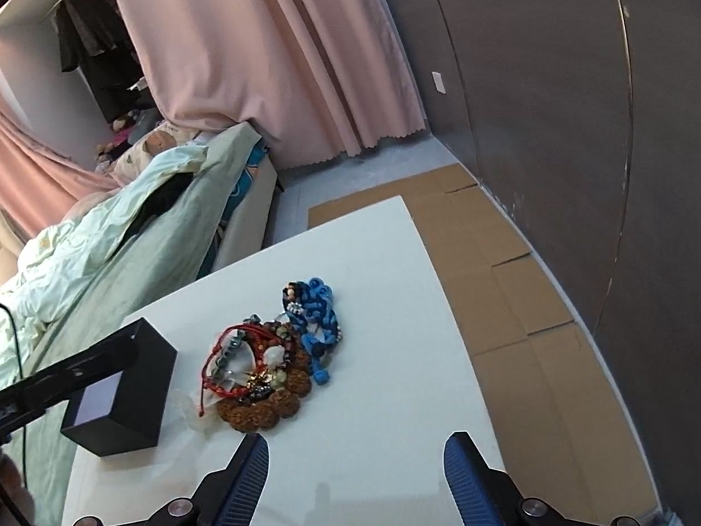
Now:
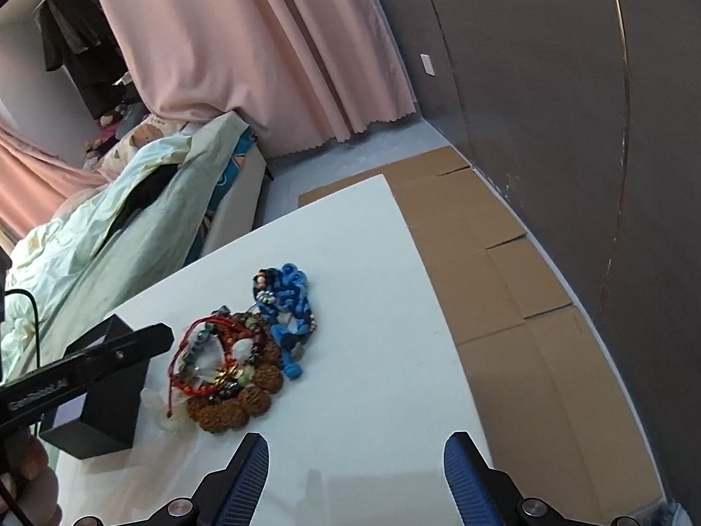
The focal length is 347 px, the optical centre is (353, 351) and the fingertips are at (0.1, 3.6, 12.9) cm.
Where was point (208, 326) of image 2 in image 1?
[240, 333]
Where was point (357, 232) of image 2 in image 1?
[378, 250]
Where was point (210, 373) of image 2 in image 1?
[242, 376]
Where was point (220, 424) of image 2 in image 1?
[252, 424]
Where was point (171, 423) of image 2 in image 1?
[200, 422]
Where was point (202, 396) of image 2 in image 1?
[233, 398]
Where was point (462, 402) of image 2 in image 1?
[476, 410]
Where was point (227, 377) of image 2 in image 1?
[257, 381]
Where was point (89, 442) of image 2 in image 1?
[112, 439]
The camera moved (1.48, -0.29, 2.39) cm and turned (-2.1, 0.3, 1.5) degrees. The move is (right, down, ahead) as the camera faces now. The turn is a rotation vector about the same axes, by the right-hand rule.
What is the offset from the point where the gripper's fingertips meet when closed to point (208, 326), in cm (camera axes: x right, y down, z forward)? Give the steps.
In image 1: (240, 333)
Lens distortion: too large to triangulate
Estimated depth ~ 23.6 cm
Right of the camera ~ -10.5 cm
Down from the camera ~ -1.8 cm
Offset = (right, down, depth) - fingertips = (-10.5, -1.8, 23.6) - (0.1, 3.6, 12.9) = (-10.6, -5.4, 10.7) cm
If I closed now, would that point be between the fingertips? no
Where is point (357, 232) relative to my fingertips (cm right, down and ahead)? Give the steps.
In image 1: (378, 250)
Lens distortion: small
With the camera's turn undone = (378, 250) rotated by (2.1, -0.3, -1.5) degrees = (374, 235)
Parallax in x = 374 - 357 = 17 px
Pixels from centre = 374 - 353 = 21 px
Depth = (focal length * move right - pixels from centre * move ahead) / parallax = (347 * 1.48 - 21 * 2.39) / 17 = (513.56 - 50.19) / 17 = 463.37 / 17 = 27.3 cm
Right of the camera ~ 0.3 cm
Down from the camera ~ -9.8 cm
Offset = (right, down, depth) - fingertips = (0.3, -9.8, 27.3) - (0.1, 3.6, 12.9) = (0.2, -13.4, 14.4) cm
If I closed now, would that point be between the fingertips? no
